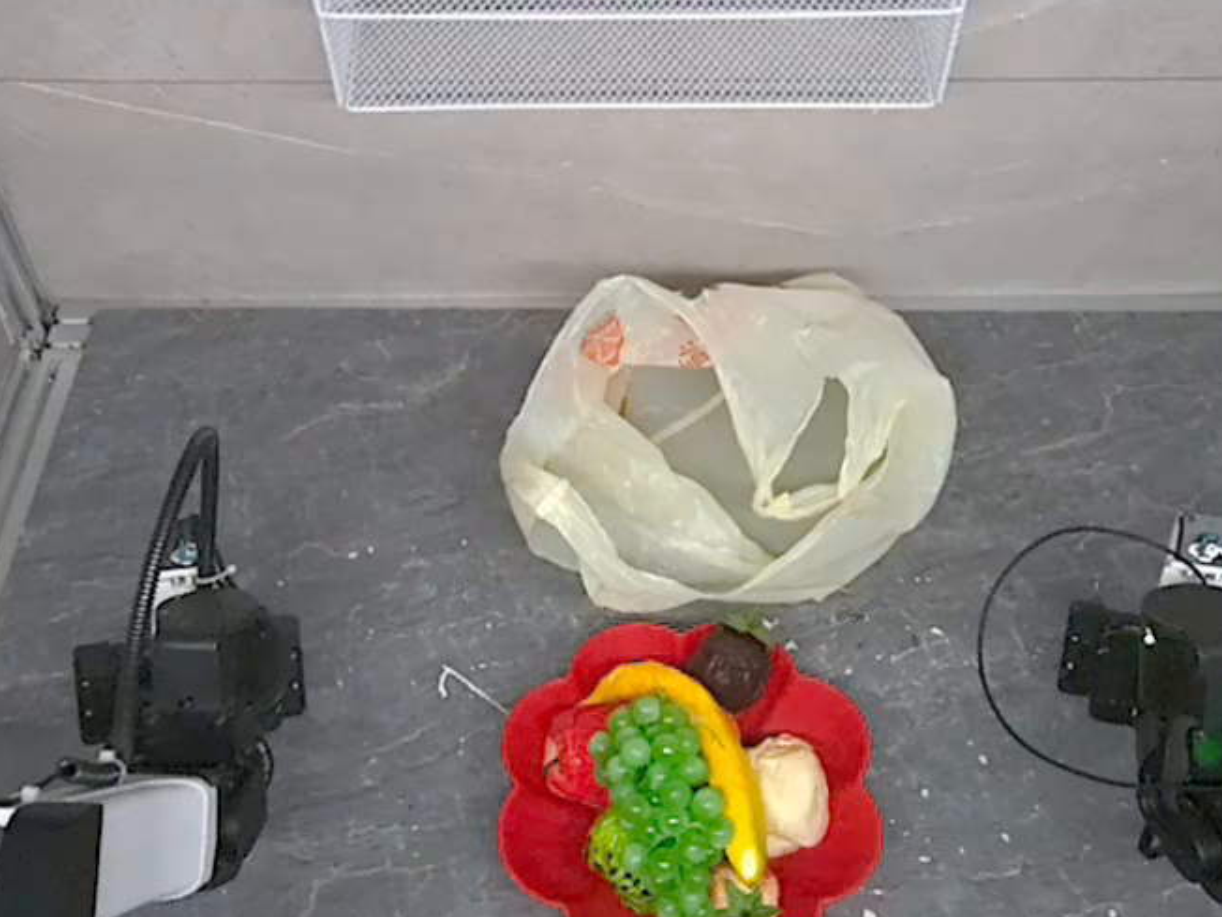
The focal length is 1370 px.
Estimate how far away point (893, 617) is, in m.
1.025
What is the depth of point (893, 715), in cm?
97.7
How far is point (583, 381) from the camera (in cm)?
102.1
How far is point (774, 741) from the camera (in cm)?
90.5
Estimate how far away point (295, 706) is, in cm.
91.5
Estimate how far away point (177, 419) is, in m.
1.151
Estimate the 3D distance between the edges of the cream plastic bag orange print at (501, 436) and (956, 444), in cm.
33.4
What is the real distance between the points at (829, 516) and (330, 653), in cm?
37.8
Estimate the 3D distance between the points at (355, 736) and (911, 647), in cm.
41.2
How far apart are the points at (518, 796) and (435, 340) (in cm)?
46.1
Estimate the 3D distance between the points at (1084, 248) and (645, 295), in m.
0.440
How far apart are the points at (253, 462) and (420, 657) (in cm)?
23.2
